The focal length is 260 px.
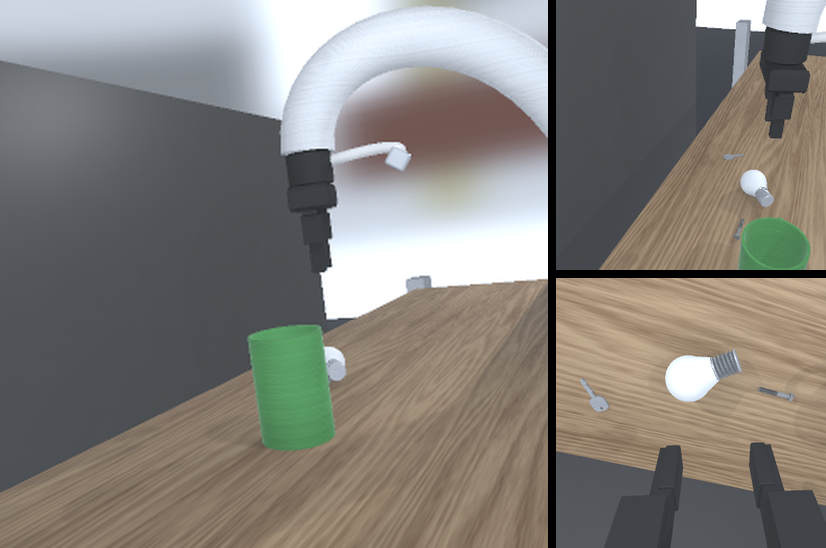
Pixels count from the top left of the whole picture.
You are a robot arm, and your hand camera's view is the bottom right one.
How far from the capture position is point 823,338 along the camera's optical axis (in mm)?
271

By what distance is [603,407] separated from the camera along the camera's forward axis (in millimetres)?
342

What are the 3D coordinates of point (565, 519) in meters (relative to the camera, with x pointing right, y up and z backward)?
(-0.295, -0.254, -0.650)

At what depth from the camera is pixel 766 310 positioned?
262mm

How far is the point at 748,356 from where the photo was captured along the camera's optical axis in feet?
0.954

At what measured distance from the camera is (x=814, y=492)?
402mm

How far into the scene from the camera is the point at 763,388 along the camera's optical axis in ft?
0.998

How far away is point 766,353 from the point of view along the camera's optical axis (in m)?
0.287

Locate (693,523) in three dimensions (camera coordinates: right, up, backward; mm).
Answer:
(8, -298, -706)

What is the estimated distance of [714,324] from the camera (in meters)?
0.275

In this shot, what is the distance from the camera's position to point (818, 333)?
0.269 m
